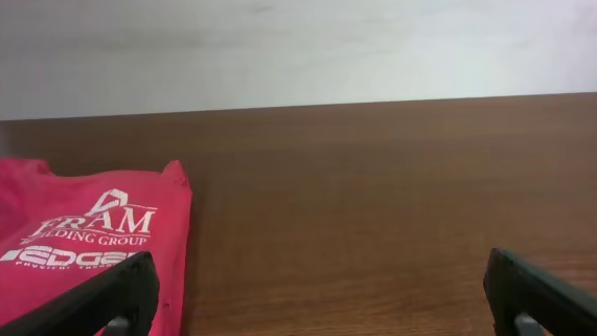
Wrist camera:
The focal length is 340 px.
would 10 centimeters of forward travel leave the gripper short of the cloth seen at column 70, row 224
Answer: yes
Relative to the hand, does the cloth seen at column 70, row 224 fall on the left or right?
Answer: left
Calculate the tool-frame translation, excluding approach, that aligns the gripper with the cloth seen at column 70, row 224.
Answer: left 22.3 centimeters, then down 11.9 centimeters
